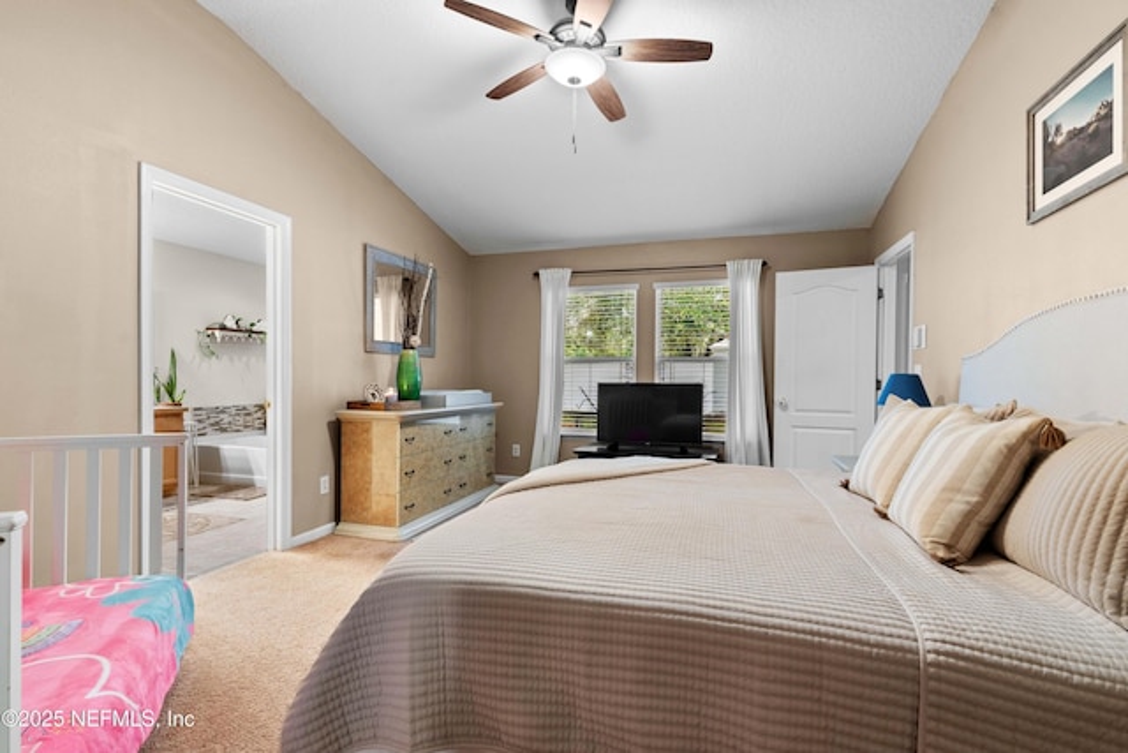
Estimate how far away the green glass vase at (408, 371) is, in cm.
395.9
